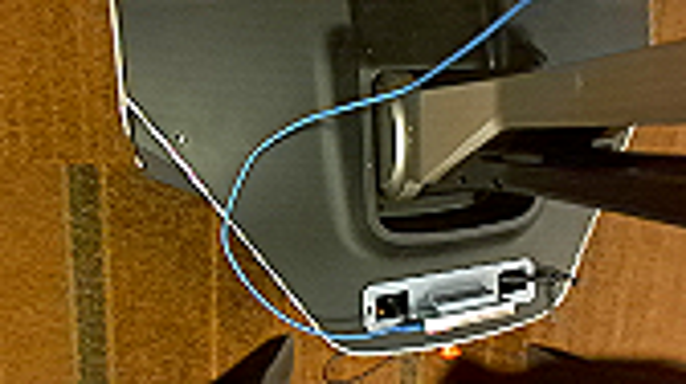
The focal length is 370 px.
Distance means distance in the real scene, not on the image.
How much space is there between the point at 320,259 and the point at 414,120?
17.7 cm

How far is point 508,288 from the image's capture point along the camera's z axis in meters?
0.456

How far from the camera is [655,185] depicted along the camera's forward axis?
16.7 centimetres

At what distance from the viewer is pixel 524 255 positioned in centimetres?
46.8

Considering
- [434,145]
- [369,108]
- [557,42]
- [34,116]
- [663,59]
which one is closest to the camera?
[663,59]

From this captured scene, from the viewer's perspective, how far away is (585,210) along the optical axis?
1.604 feet

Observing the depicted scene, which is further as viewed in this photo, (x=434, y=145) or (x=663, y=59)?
(x=434, y=145)

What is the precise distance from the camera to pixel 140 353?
68.5 centimetres

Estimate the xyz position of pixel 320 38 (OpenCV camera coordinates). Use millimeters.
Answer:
(-23, -157, 379)

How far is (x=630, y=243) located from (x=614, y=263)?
6.6cm

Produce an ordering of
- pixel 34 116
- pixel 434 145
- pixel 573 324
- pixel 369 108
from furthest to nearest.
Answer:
1. pixel 573 324
2. pixel 34 116
3. pixel 369 108
4. pixel 434 145

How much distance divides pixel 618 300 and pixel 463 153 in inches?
37.91

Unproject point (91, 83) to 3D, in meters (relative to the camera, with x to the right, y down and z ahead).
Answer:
(-0.407, -0.176, 0.601)

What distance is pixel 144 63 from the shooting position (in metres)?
0.349

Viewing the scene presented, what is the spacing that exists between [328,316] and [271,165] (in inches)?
6.90

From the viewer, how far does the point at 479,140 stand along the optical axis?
25.2 cm

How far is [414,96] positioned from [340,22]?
0.469 feet

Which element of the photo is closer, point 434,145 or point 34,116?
point 434,145

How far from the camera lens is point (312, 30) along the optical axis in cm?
37.8

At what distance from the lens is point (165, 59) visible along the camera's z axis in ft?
1.157

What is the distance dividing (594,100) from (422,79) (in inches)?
5.58

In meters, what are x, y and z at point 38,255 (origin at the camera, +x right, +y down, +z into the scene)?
(-0.509, 0.106, 0.619)

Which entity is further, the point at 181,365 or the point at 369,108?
the point at 181,365
